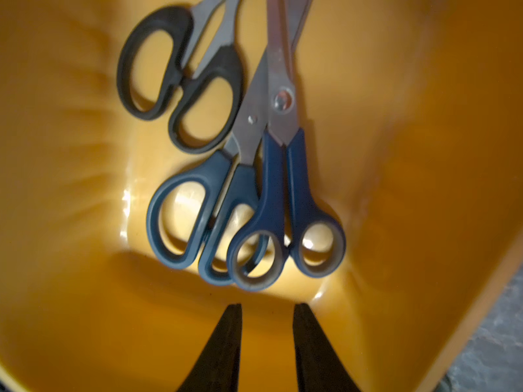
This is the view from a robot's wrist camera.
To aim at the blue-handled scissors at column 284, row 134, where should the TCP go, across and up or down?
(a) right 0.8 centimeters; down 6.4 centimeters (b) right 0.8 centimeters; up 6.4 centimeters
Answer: b
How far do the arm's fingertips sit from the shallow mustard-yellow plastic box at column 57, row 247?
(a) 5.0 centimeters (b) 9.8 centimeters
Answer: b
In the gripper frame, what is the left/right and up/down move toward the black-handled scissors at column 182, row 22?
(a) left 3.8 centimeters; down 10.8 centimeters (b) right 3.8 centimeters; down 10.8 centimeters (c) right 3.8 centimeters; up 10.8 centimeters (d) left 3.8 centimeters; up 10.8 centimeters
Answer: d
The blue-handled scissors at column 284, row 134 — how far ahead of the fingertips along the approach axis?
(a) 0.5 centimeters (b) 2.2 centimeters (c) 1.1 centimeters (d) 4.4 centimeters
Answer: d
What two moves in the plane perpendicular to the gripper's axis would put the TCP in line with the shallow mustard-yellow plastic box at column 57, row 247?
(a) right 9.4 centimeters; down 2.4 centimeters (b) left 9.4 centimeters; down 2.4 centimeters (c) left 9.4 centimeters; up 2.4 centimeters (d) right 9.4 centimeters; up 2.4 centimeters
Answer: c
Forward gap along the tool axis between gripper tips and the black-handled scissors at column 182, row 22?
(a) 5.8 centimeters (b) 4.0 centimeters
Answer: a
